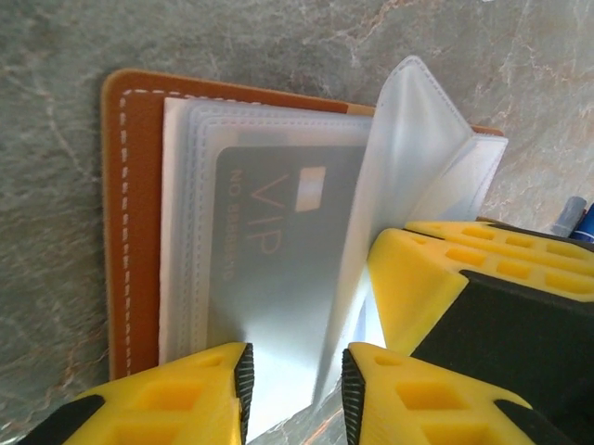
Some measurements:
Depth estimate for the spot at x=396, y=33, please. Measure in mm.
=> 102 millimetres
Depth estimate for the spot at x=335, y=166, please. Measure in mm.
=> 96 millimetres
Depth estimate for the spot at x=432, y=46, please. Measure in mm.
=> 114 millimetres
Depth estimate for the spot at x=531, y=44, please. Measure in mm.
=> 156 millimetres
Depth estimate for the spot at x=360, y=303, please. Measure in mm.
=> 131 millimetres
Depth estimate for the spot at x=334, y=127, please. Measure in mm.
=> 91 millimetres
